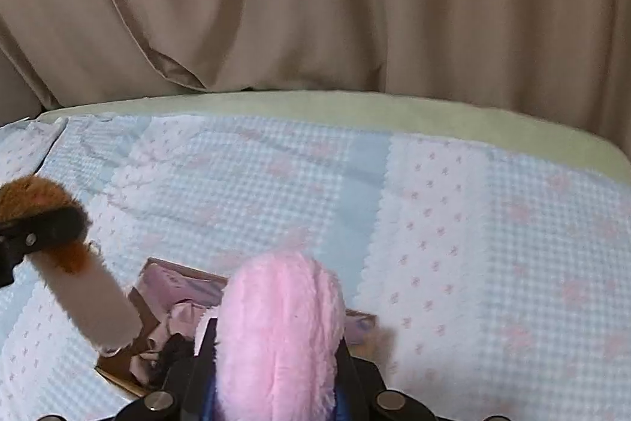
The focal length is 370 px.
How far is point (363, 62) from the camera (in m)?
0.731
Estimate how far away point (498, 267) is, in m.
0.437
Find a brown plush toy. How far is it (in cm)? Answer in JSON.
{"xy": [8, 205], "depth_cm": 18.1}
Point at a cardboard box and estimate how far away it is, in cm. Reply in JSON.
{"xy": [168, 283], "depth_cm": 49.2}
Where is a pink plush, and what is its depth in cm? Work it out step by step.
Pixel: (281, 308)
Endpoints: (216, 342), (335, 357)
Size in the image = √((335 − 216)² + (357 − 342)²) = 120 px
Physical size ≈ 3.3 cm
Distance = focal length × physical size / size in the image = 370 × 3.3 / 120 = 10.2 cm
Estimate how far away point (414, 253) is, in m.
0.488
